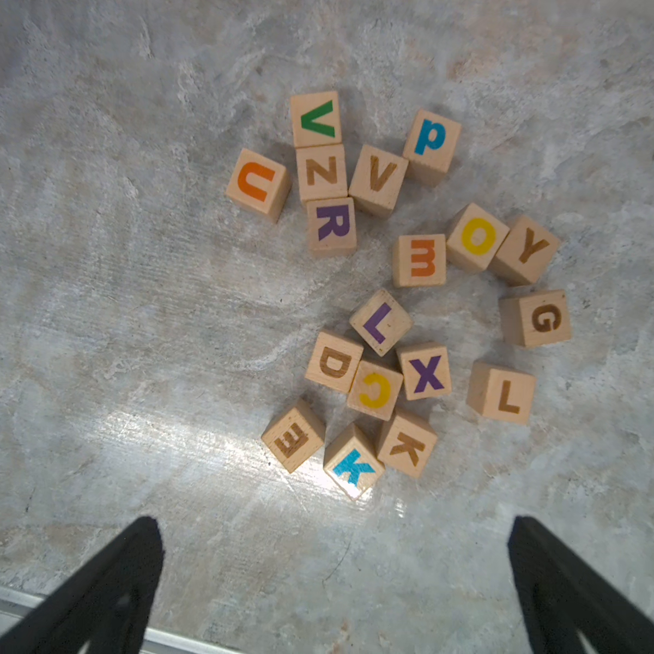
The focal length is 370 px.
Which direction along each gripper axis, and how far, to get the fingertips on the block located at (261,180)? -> Left by 5.2 cm, up by 6.2 cm, forward by 17.7 cm
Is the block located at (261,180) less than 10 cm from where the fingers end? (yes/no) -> No
